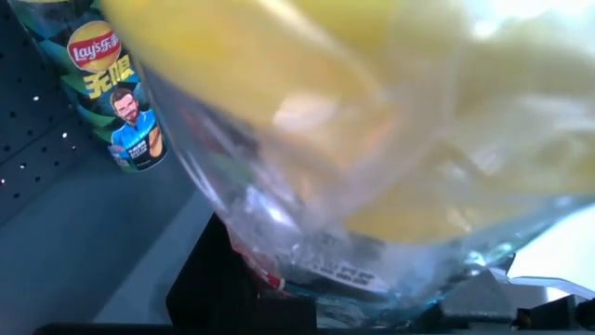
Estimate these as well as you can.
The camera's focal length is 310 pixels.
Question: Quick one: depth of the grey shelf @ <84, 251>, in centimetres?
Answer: 29.9 cm

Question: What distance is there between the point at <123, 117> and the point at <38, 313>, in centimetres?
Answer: 18.7 cm

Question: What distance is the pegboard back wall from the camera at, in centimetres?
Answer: 31.8 cm

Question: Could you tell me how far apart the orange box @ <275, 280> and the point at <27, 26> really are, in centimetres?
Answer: No orange box visible

